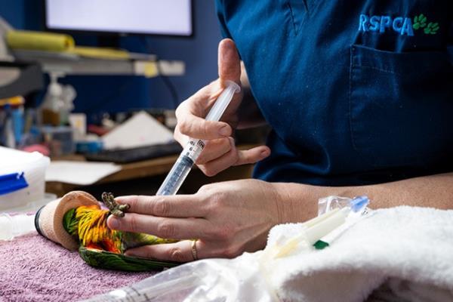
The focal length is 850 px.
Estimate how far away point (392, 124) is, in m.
0.831
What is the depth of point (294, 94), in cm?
88.2
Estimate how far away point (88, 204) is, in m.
0.800
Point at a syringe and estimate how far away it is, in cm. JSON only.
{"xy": [196, 144], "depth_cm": 84.8}
